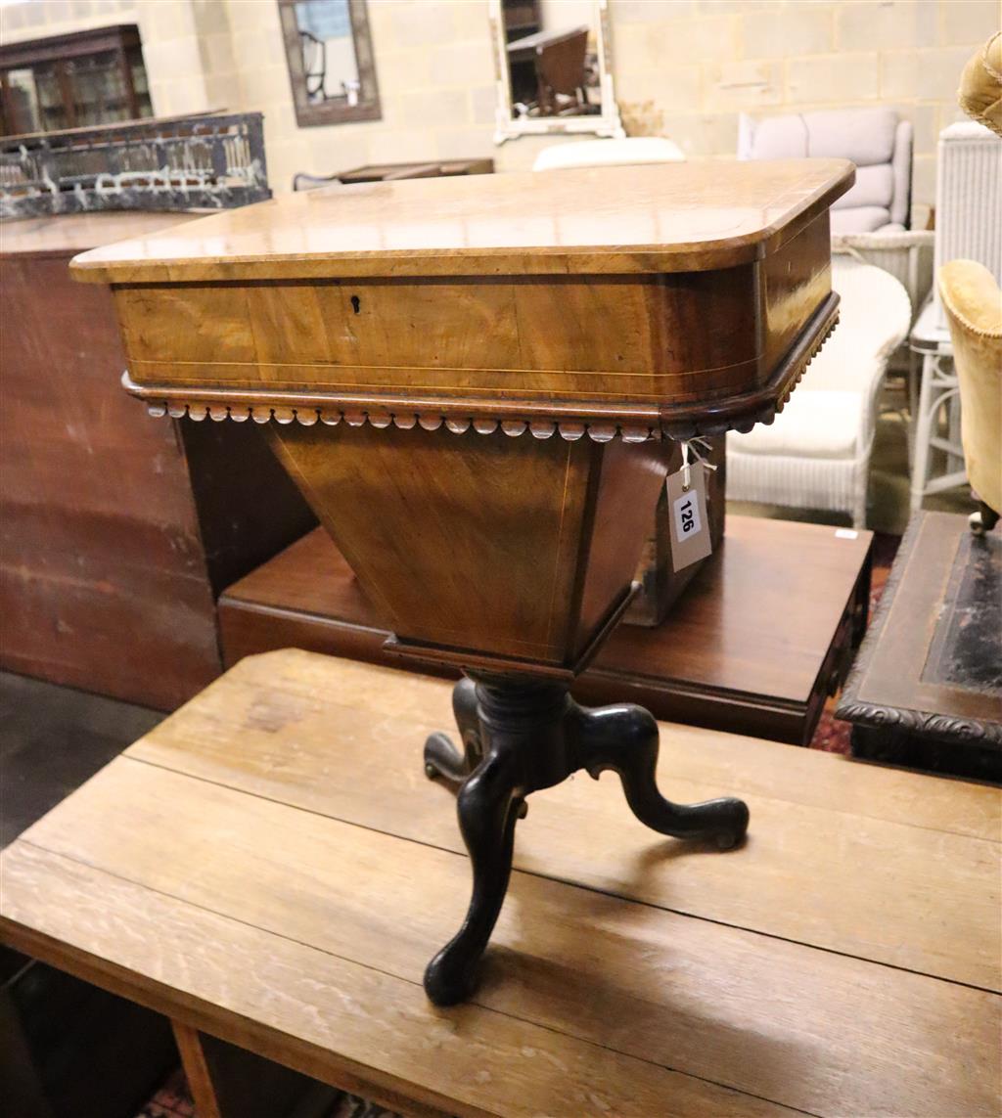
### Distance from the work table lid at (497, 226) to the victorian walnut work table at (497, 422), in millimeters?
~140 millimeters.

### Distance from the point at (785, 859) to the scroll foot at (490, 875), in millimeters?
~292 millimeters.

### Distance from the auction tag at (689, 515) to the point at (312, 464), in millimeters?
~370 millimeters.

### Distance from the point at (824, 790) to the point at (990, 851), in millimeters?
~175 millimeters.

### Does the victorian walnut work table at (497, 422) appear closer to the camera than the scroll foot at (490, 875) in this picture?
Yep.

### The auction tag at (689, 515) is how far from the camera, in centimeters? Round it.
~147 centimeters.

